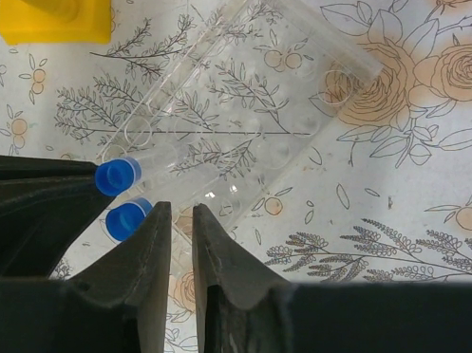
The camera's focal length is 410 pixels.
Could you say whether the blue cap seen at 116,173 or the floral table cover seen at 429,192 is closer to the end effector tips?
Between the blue cap seen at 116,173 and the floral table cover seen at 429,192, the end effector is closest to the blue cap.
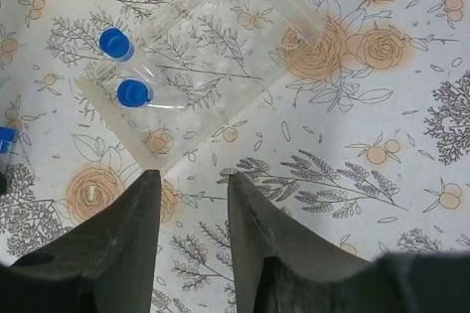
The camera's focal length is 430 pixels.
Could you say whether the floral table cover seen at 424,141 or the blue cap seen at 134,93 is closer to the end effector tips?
Between the floral table cover seen at 424,141 and the blue cap seen at 134,93, the end effector is closest to the blue cap.
